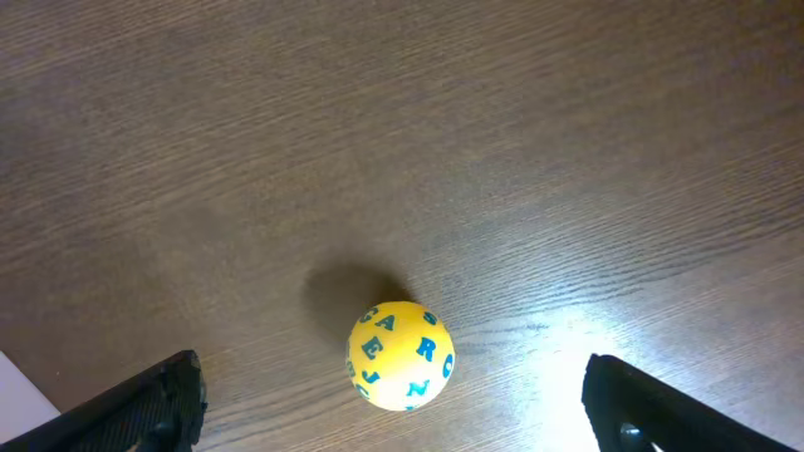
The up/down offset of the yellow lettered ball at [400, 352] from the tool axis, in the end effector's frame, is 3.5 in down.
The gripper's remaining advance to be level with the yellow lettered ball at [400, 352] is 4.2 in.
